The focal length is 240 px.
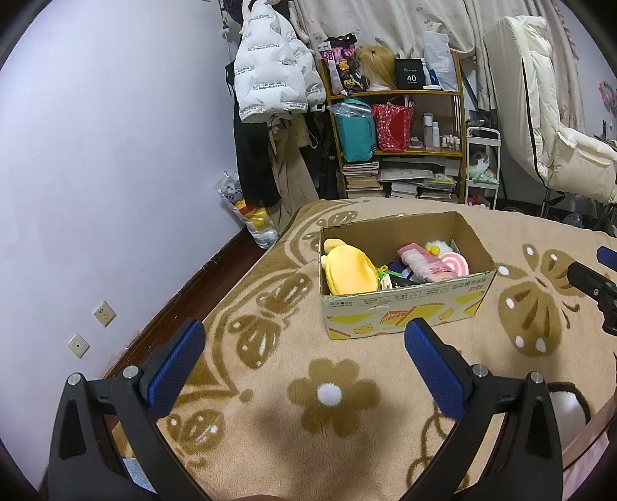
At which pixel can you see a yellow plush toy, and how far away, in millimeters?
(349,270), 300 millimeters

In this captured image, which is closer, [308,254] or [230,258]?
[308,254]

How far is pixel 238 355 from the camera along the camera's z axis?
35.4 centimetres

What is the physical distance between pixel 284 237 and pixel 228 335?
0.318 meters

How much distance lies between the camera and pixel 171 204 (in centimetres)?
99.2

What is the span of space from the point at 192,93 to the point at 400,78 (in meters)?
1.053

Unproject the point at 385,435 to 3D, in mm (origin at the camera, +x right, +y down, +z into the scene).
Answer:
(94, 215, 204)

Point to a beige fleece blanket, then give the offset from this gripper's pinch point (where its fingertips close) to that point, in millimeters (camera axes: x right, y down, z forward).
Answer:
(270, 385), offset (-48, 151, 160)

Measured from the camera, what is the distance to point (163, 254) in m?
0.992

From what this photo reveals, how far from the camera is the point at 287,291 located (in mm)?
444

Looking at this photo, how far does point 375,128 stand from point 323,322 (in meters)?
1.046

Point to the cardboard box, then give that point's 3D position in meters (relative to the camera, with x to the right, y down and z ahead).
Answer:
(401,308), at (0.122, 0.073, 0.279)

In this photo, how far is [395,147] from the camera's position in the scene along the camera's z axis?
41.71 inches

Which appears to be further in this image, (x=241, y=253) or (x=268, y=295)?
(x=241, y=253)

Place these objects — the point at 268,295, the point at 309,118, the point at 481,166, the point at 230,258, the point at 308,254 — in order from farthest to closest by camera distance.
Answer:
the point at 230,258
the point at 309,118
the point at 481,166
the point at 308,254
the point at 268,295

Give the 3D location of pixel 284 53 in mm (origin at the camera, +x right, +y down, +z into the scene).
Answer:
(-87, -826, 733)

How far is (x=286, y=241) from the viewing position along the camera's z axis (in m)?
0.611

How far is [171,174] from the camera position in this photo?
0.963 meters

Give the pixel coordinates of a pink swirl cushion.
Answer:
(455, 264)

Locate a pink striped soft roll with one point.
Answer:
[424,262]

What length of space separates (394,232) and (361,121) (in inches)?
33.72

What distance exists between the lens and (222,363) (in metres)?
0.342
